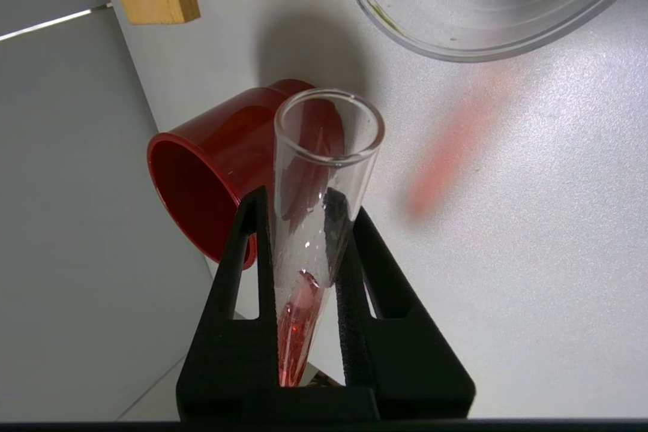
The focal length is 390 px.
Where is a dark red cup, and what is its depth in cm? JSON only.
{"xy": [211, 158], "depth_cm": 16.9}
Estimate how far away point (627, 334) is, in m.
0.176
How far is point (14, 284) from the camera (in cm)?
34.4
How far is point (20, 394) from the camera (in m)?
0.381
